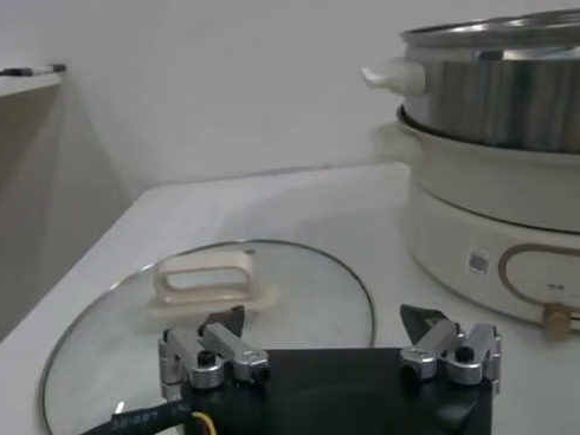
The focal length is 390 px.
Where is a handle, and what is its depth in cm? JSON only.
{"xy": [200, 265], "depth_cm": 33.1}
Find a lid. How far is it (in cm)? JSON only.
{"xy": [303, 297], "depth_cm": 37.5}
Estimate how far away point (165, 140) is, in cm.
68.1
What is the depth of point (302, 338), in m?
0.33
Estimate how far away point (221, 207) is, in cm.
59.9
